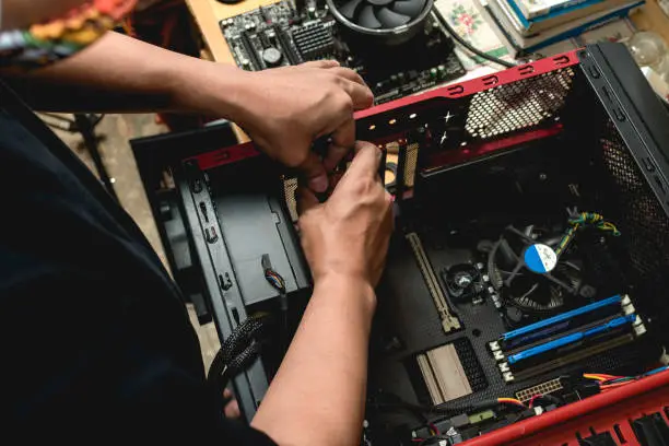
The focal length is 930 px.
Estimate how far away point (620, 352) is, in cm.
81.1
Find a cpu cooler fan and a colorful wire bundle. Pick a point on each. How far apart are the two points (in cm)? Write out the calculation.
Cpu cooler fan: pixel (548, 262), depth ≈ 80.7 cm
Colorful wire bundle: pixel (585, 223), depth ≈ 82.7 cm
Offset in the image plane ≈ 5.1 cm
Depth offset = 82.7 - 80.7 = 2.0 cm
Distance = √(offset in the image plane² + depth offset²) = √(5.1² + 2.0²) = 5.5 cm
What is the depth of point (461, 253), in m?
0.855
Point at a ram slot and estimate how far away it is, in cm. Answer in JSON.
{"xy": [563, 323], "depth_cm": 79.8}
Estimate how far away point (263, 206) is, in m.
0.762
